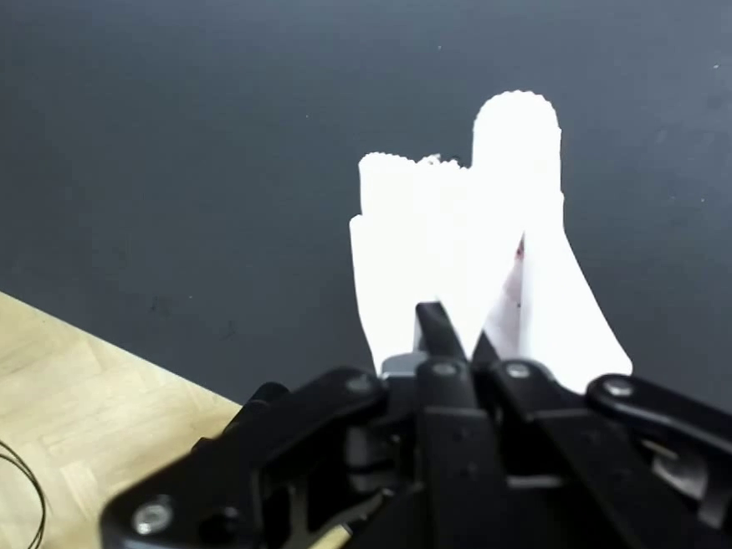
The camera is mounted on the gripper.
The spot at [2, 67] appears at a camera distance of 51.5 centimetres.
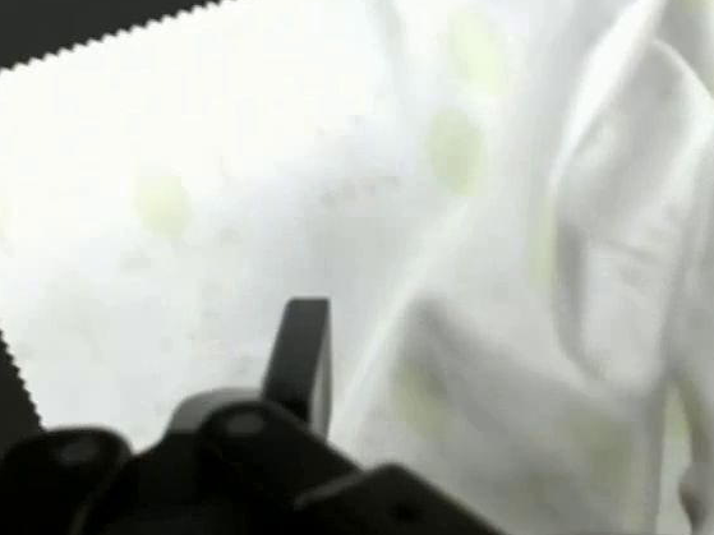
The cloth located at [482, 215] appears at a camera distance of 19.0 centimetres.
